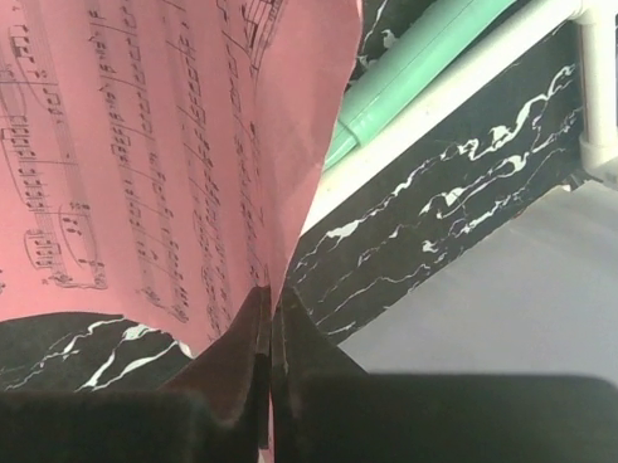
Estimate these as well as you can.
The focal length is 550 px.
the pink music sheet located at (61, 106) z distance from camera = 24.4 centimeters.
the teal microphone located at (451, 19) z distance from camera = 33.5 centimeters.
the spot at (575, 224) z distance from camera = 55.6 centimeters.
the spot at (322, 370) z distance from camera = 8.5 centimeters.
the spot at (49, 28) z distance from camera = 22.7 centimeters.
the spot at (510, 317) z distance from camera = 49.6 centimeters.
